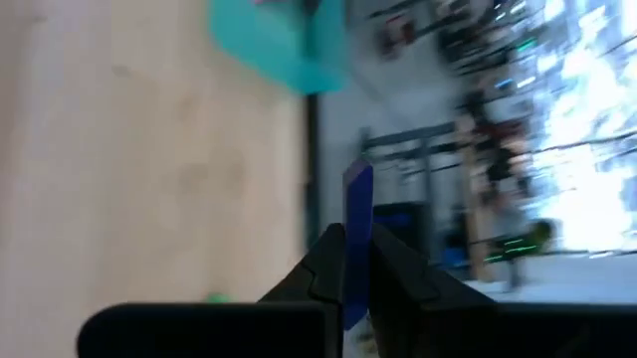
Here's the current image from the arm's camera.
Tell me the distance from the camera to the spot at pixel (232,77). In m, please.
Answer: 0.347 m.
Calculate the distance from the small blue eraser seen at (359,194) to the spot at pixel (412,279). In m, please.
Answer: 0.033 m.
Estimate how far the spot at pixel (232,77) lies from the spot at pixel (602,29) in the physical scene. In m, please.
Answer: 4.221 m.
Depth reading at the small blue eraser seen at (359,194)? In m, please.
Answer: 0.094 m.
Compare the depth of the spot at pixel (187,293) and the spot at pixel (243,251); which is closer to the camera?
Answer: The spot at pixel (187,293).
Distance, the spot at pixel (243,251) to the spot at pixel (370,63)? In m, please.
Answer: 3.222 m.
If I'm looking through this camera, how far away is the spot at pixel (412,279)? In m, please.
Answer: 0.067 m.
